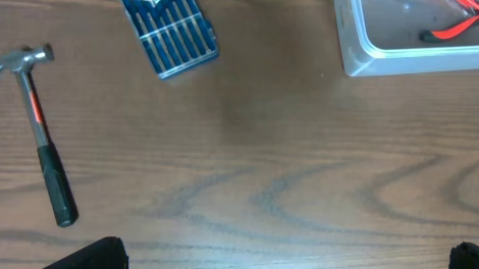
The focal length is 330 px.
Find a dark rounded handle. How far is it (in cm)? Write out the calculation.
Location: (66, 215)
Opposite edges: (46, 145), (69, 225)
Size in pixels = √((69 − 46)² + (225 − 145)²) = 83 px
Actual size ≈ 8.2 cm
Distance = focal length × actual size / size in pixels = 330 × 8.2 / 83 = 32.6 cm
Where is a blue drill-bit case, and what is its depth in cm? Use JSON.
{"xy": [175, 33], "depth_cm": 34.7}
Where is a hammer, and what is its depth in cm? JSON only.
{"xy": [18, 60], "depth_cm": 33.1}
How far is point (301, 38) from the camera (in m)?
0.372
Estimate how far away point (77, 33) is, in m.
0.346
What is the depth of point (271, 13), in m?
0.371
